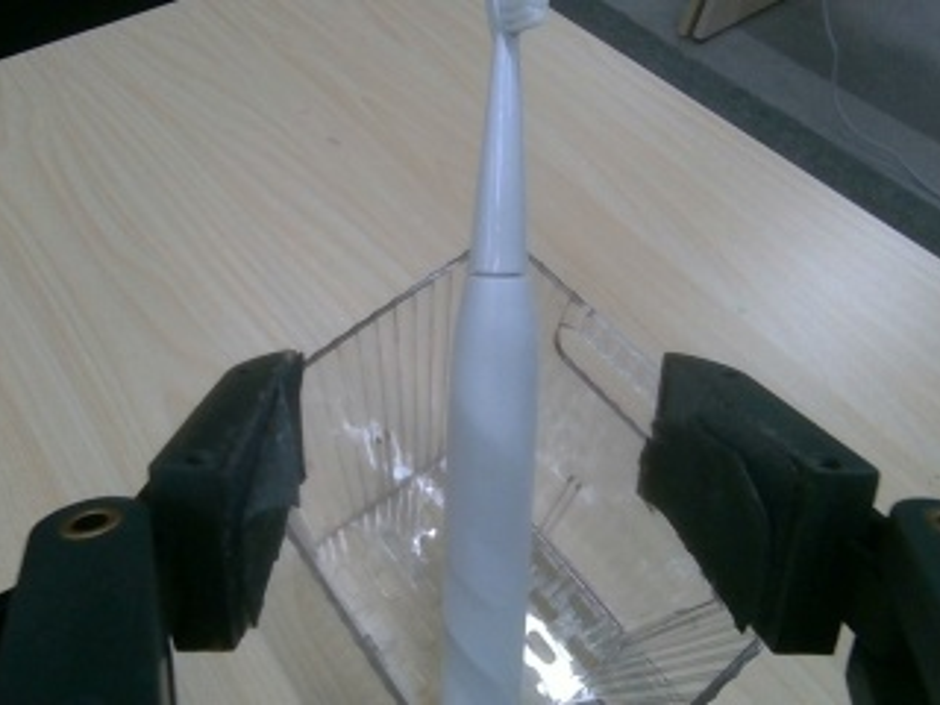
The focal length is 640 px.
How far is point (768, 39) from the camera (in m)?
1.279
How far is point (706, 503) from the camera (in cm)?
8.5
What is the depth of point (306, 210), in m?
0.329
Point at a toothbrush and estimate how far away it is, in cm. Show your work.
Pixel: (492, 433)
Endpoints: (458, 351), (537, 353)
Apparent span = sqrt((537 - 458)^2 + (353 - 351)^2) = 79 px
True span ≈ 2.0 cm
Distance = focal length * true span / apparent span = 640 * 2.0 / 79 = 16.2 cm
